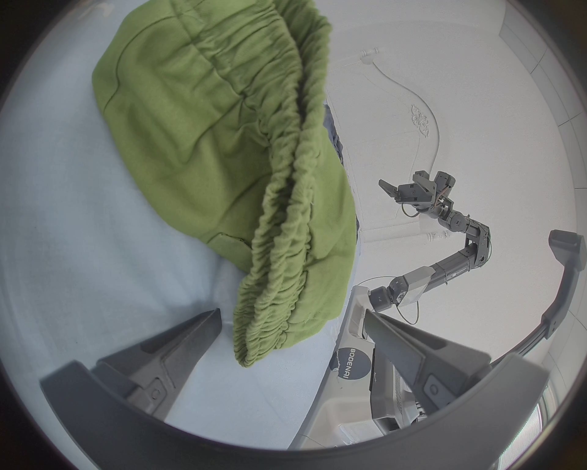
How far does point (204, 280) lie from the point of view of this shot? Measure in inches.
Roughly 3.1 inches.

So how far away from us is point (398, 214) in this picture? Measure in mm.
Approximately 824 millimetres.

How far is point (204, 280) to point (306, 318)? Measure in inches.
Approximately 2.7 inches.

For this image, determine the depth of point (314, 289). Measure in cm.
Close to 8.8 centimetres.

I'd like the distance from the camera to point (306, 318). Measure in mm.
I'd estimate 100 millimetres.

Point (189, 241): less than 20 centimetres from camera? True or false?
True

